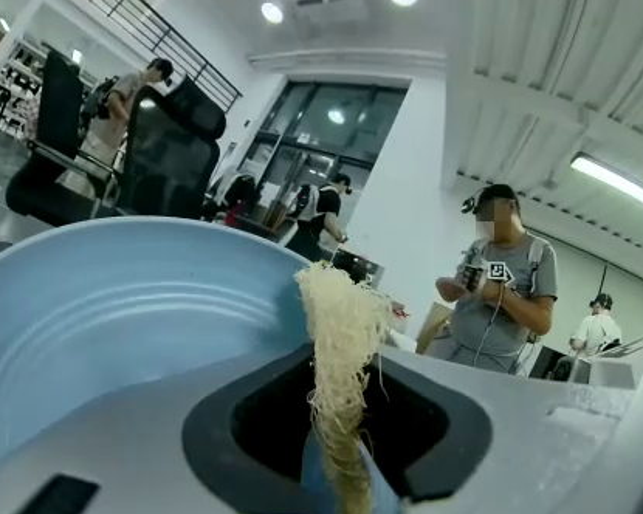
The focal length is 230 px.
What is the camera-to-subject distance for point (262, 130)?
4.557m

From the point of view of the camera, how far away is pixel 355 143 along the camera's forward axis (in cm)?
376.8

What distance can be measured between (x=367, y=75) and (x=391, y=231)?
3.009 metres

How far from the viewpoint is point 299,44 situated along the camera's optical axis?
12.416ft

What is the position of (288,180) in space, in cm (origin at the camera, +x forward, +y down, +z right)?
(422.2, -143.1, -62.2)

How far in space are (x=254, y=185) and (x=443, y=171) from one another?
3.405m

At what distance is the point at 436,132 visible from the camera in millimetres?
2988

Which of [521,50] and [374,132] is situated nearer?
[521,50]

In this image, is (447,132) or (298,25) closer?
(447,132)

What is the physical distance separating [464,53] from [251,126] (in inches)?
171.47

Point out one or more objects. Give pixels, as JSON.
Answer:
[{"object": "standing person", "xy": [507, 284]}, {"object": "sponge", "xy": [338, 338]}]

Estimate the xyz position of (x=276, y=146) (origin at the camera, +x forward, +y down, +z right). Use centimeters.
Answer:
(438.7, -223.1, -93.4)

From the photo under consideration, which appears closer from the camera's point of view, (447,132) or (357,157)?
(447,132)

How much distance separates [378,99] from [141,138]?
431.6 centimetres

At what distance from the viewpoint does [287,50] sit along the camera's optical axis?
3890 mm

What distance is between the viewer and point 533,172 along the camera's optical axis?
2110 millimetres

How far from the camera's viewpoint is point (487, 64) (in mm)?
1155

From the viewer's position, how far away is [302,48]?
12.317 feet
